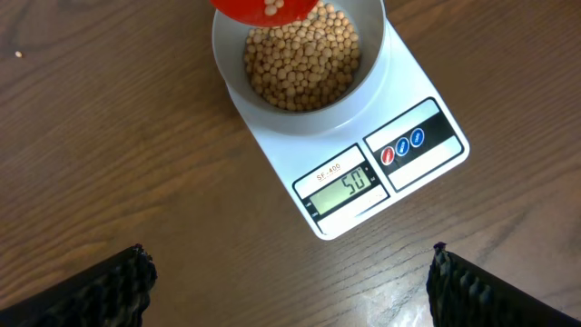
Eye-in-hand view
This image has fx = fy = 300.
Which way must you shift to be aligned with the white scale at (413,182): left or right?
right
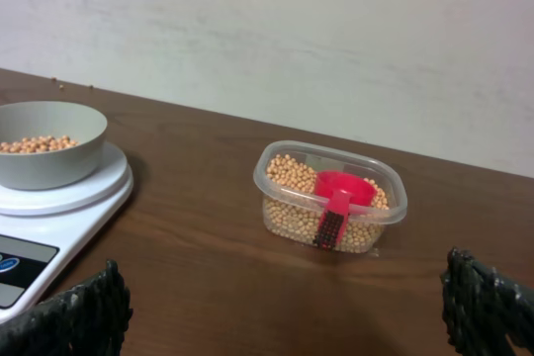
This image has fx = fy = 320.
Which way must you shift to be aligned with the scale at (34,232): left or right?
left
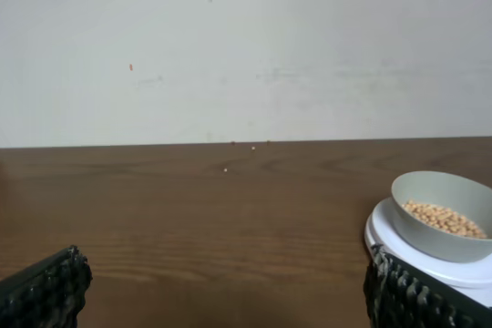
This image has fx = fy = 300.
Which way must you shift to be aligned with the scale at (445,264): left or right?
right
